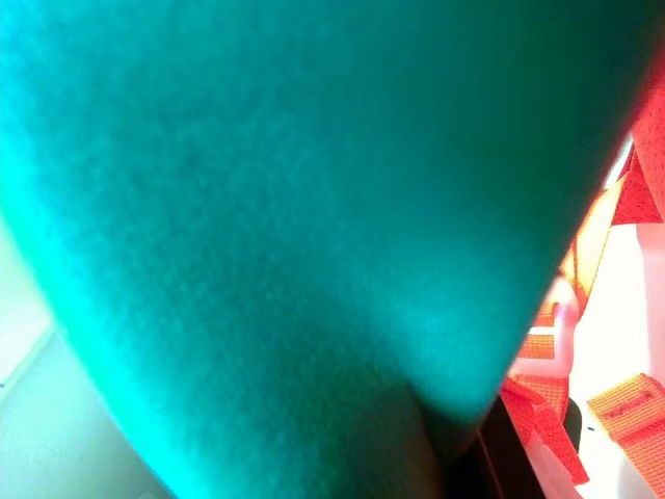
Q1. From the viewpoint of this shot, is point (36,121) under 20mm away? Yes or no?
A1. No

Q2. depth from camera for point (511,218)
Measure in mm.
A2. 56

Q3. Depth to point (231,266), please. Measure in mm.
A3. 50

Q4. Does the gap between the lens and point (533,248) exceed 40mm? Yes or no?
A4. Yes

